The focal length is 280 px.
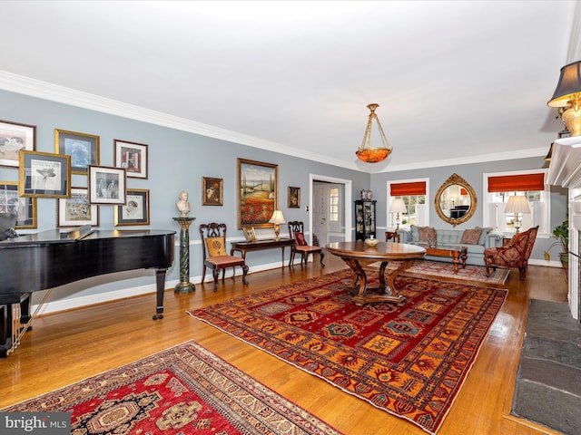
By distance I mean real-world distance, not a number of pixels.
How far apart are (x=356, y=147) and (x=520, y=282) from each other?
402cm

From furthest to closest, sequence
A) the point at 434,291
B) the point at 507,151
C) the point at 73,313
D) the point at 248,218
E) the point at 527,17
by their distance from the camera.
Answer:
1. the point at 507,151
2. the point at 248,218
3. the point at 434,291
4. the point at 73,313
5. the point at 527,17

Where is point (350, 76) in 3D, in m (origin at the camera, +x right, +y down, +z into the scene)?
(0.67, -1.57, 3.13)

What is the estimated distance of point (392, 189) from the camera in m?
8.90

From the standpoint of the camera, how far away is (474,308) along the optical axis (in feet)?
11.7

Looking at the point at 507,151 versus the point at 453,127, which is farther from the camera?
the point at 507,151

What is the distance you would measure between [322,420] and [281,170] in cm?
524

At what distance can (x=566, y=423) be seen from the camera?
5.25 ft

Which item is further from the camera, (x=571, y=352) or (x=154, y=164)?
(x=154, y=164)

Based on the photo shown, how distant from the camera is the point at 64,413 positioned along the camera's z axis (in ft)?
5.59

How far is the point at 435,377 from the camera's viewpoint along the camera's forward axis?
2.08 m

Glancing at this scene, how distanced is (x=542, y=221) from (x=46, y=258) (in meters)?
8.90

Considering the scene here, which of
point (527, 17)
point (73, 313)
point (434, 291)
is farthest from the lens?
point (434, 291)

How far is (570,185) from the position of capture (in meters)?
3.27

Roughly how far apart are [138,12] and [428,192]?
26.0ft

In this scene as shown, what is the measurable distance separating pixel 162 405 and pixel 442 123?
17.3 feet

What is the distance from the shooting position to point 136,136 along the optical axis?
4.18 m

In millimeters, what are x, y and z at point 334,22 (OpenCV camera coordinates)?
(350, -1556, 2242)

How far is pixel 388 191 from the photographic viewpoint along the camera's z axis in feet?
29.4

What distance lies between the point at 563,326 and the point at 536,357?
999 mm

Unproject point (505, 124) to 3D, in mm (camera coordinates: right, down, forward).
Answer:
(3627, -1572, 4762)

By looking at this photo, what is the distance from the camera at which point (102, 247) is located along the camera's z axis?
8.55 feet

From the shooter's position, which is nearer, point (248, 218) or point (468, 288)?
point (468, 288)
